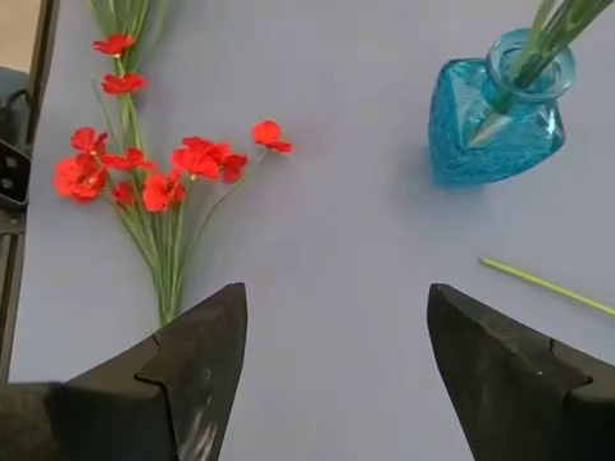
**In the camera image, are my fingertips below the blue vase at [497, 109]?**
yes

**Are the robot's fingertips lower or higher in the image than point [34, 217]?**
lower

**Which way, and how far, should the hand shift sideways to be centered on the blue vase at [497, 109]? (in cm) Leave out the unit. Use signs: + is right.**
10.1

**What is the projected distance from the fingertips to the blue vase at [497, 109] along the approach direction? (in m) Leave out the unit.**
0.149

